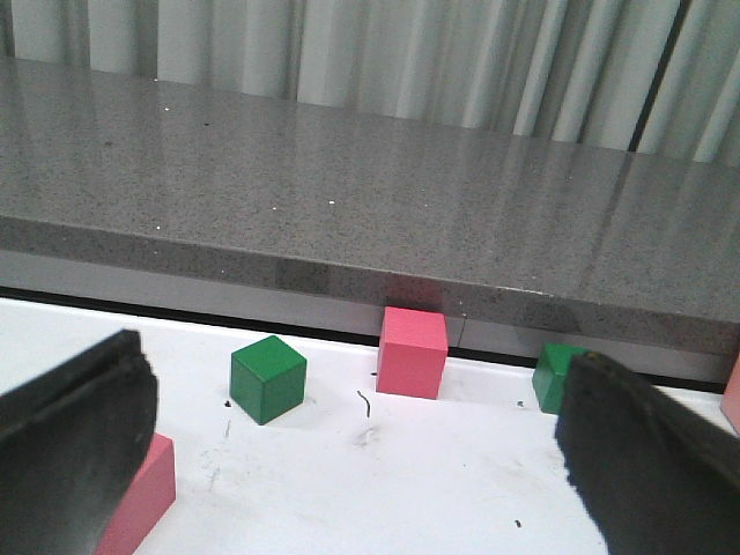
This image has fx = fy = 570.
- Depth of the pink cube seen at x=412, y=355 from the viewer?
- 52.2 cm
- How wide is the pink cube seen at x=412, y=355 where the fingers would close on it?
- 6.1 cm
